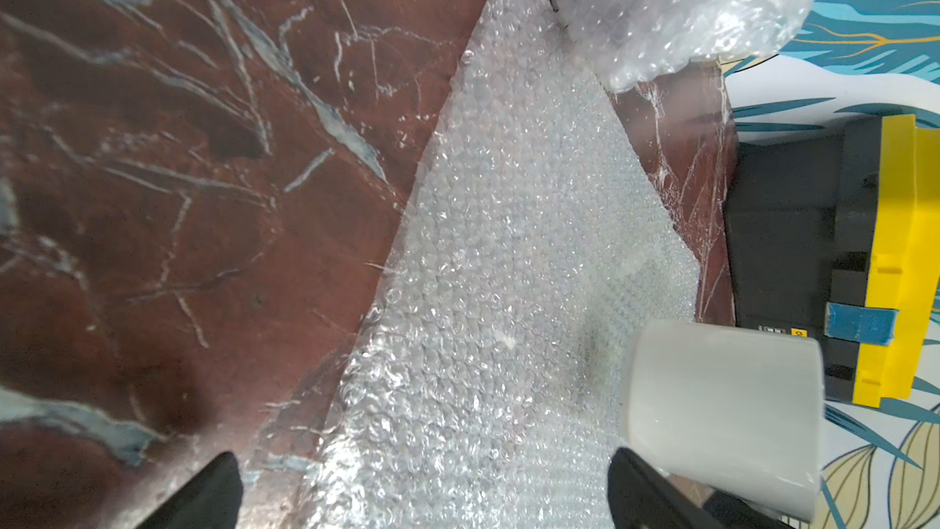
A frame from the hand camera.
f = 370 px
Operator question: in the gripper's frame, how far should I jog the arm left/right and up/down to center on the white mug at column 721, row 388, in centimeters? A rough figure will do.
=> 15 to the right, 5 down
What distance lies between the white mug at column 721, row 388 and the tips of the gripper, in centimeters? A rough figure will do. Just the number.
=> 18
